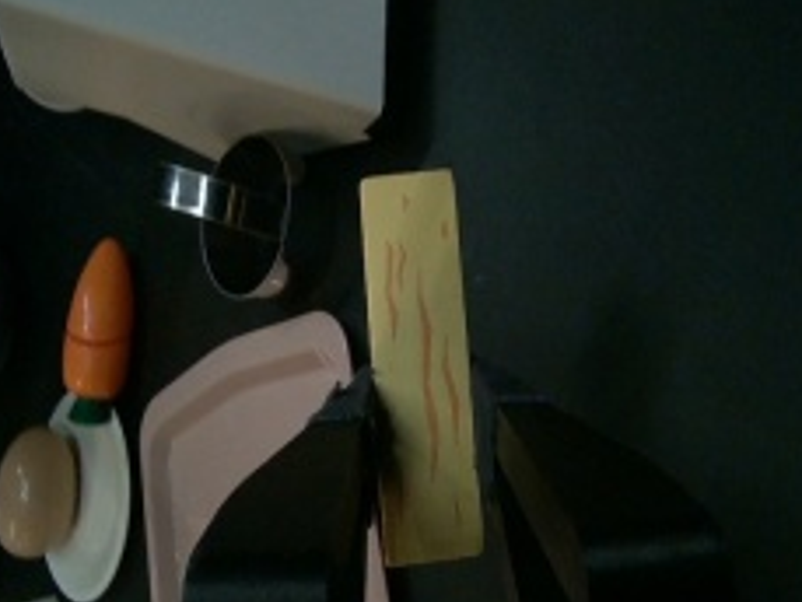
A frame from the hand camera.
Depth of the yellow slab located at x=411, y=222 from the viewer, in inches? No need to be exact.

5 inches

